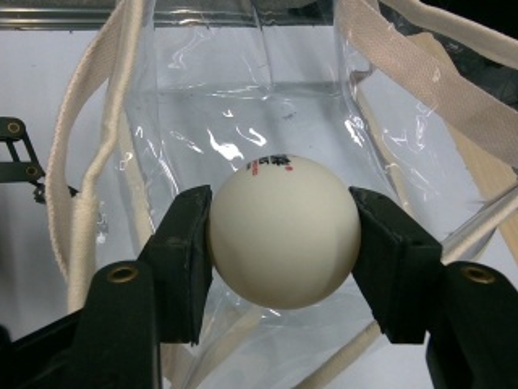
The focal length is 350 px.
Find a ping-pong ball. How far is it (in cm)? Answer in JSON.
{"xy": [282, 221], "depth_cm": 8.0}
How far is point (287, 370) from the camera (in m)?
0.257
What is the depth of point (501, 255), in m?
0.348
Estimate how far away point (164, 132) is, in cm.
30.2
